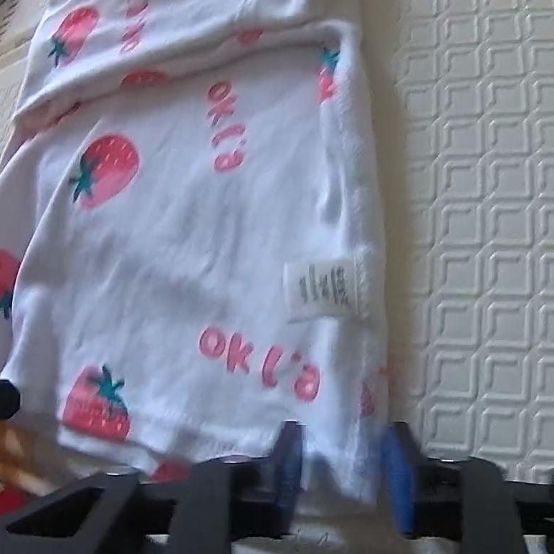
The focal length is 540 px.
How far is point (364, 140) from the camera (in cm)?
19.1
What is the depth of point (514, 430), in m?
0.164
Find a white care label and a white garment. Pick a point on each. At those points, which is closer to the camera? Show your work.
White care label: at (318, 287), depth ~ 18.5 cm
White garment: at (183, 199), depth ~ 22.2 cm
Compare the depths: 18.5 < 22.2
Answer: white care label
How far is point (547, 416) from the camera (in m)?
0.161
